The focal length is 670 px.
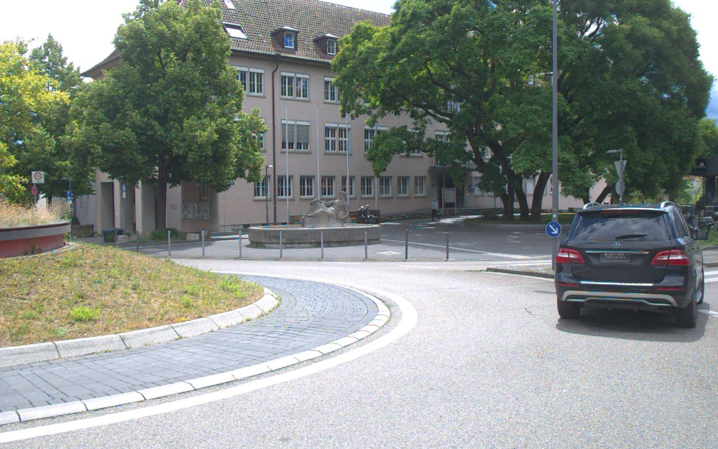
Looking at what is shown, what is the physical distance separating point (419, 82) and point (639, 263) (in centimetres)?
3330

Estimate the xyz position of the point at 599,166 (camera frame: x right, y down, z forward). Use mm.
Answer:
(12526, -2877, 34790)

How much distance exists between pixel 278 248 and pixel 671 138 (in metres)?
22.7

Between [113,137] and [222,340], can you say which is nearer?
[222,340]

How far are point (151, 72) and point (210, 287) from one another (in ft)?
83.1

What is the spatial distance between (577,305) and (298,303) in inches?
186

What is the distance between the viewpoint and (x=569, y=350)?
7984mm

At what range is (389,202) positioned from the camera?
5393cm

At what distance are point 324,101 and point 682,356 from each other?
4361 centimetres

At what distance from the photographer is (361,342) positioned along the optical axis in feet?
28.0

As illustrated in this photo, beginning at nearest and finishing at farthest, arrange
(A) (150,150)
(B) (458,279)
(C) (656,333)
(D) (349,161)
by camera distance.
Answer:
1. (C) (656,333)
2. (B) (458,279)
3. (A) (150,150)
4. (D) (349,161)

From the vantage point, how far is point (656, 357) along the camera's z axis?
7537 mm

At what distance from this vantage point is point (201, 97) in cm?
3310

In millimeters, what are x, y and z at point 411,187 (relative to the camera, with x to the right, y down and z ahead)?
(4332, -2927, 55331)

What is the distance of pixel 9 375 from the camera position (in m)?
6.43

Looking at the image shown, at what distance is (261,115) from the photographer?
152ft

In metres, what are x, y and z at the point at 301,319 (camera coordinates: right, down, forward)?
(-0.87, 1.36, 10.05)

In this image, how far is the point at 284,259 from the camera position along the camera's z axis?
24.2 metres

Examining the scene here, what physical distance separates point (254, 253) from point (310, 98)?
2466 centimetres

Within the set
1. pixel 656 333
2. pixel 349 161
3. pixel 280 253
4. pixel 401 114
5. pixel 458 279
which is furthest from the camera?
pixel 349 161

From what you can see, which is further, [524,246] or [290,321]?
[524,246]

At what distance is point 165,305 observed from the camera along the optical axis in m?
9.32

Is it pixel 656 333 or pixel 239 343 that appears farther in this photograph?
pixel 656 333
